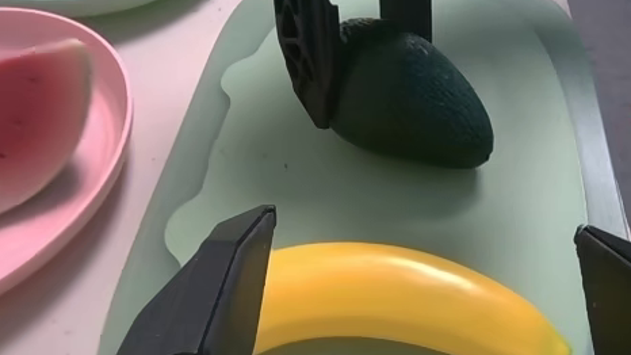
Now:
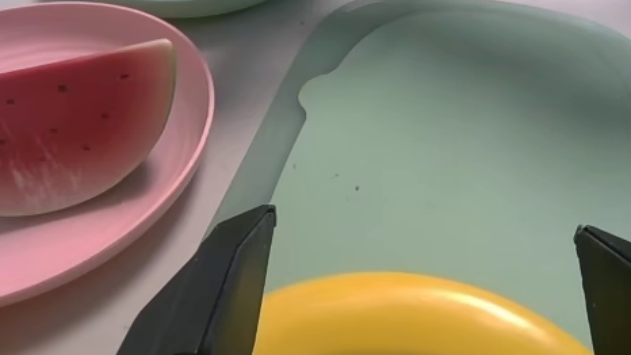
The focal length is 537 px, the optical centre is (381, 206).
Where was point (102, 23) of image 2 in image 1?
[5, 28]
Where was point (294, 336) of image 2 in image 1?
hidden
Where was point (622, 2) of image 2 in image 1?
out of view
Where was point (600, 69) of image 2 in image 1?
[516, 25]
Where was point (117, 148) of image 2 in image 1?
[35, 153]
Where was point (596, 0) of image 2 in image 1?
out of view
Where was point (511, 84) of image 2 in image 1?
hidden
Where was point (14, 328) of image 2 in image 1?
out of view
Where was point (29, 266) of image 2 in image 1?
out of view
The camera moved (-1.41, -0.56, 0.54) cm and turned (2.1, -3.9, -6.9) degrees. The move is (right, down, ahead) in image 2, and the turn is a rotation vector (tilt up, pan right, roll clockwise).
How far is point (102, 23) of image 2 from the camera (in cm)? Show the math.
In image 1: (5, 28)
Lens distortion: small
With the camera's turn undone = (5, 28) rotated by (-2.1, 3.9, 6.9) degrees = (82, 17)
Parallax in x = 82 - 102 = -20 px
Pixels from centre = 82 - 381 = -299 px
Depth = (focal length × move right - pixels from centre × move ahead) / parallax = (537 × (-1.41) - (-299) × 0.54) / (-20) = (-757.17 - (-161.46)) / (-20) = -595.71 / (-20) = 29.8 cm
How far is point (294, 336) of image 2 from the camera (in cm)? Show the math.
In image 1: hidden, so can't triangulate
Depth ≈ 17.1 cm
